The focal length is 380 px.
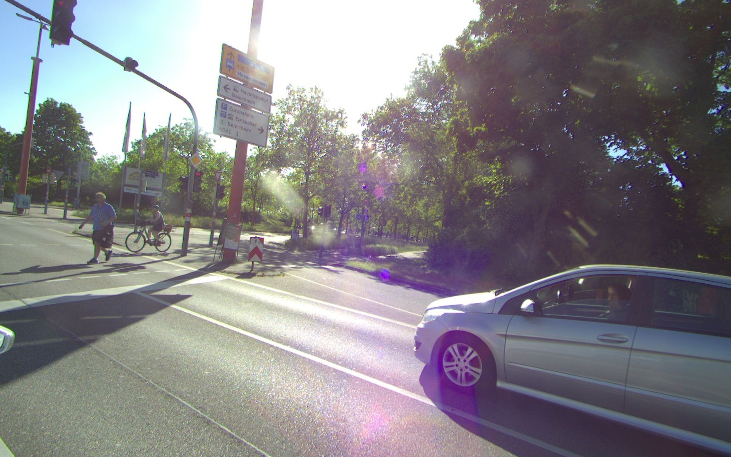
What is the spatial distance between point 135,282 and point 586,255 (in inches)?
536

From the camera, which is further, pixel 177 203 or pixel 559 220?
pixel 177 203

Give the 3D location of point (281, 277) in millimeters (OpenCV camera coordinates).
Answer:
(-2683, 1156, 11821)

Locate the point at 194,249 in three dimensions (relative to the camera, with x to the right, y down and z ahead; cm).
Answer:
(-773, 47, 1681)

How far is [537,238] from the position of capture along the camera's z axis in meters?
13.4

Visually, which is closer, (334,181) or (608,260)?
(608,260)

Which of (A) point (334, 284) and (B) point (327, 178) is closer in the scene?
(A) point (334, 284)

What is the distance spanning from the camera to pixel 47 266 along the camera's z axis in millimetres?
8400

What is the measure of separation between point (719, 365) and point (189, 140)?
141 ft

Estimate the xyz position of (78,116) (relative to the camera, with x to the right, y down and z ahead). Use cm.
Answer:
(-4213, -1717, 5479)

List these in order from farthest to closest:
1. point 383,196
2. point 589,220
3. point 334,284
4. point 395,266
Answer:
point 383,196, point 395,266, point 589,220, point 334,284

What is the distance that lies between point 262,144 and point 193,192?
2965 mm

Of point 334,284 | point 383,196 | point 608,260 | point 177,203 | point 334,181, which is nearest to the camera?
point 334,284

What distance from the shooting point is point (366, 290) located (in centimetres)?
1129

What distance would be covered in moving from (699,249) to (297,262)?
1510 cm

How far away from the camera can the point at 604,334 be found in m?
3.44

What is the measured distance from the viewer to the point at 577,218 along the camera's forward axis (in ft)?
53.8

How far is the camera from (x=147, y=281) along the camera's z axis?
8109mm

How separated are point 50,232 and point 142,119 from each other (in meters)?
24.5

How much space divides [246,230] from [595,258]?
43.2 meters

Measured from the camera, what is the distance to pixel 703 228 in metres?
13.1

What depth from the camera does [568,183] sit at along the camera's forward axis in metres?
11.4

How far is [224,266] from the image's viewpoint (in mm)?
12357
